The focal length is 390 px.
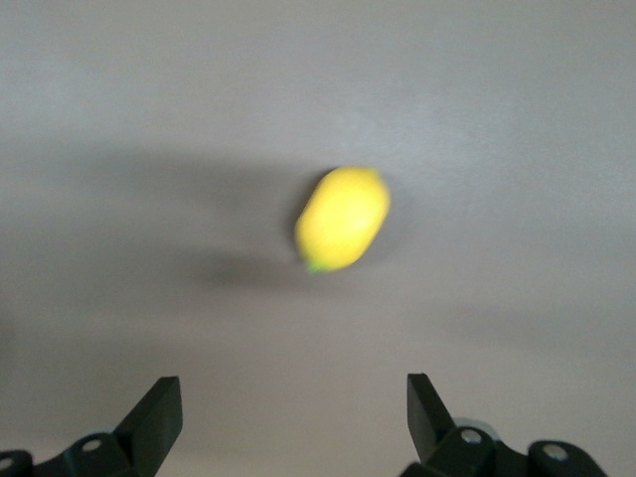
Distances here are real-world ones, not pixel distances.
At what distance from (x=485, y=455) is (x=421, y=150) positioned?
271mm

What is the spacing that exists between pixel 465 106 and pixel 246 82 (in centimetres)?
18.4

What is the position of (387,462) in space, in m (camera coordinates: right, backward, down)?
(0.068, -0.391, 0.228)

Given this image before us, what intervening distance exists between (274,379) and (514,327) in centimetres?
23.4

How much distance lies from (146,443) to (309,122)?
0.869 feet

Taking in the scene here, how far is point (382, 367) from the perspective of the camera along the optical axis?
36.9 centimetres

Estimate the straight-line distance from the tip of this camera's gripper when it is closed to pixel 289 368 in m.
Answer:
0.215

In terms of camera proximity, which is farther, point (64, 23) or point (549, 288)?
point (549, 288)

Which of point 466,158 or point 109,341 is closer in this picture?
point 466,158

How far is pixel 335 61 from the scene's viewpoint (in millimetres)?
314

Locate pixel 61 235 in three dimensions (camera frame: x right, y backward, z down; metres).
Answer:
(-0.231, -0.339, -0.004)

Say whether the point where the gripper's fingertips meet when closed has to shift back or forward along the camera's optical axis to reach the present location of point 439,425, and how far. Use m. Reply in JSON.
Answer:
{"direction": "back", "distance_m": 0.050}

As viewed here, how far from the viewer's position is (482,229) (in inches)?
13.53

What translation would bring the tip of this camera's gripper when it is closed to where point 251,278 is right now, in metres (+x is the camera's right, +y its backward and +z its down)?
(-0.051, -0.186, -0.025)

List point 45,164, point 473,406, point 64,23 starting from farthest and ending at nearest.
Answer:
point 473,406, point 45,164, point 64,23

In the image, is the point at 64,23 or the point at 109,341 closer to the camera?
the point at 64,23

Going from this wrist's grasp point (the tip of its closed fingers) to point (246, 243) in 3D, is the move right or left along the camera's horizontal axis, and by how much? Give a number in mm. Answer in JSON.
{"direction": "left", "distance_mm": 55}

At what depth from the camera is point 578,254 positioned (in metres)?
0.350

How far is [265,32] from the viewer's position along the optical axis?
30.9 centimetres

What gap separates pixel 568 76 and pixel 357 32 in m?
0.181

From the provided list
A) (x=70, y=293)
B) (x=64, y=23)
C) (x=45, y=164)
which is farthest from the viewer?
(x=70, y=293)

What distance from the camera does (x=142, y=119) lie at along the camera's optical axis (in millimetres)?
321

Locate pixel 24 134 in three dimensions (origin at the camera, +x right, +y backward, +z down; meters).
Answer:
(-0.250, -0.321, -0.089)

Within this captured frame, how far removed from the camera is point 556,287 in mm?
356

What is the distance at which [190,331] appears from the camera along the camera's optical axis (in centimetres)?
35.9

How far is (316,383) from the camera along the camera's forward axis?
0.372m

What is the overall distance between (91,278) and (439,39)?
366mm
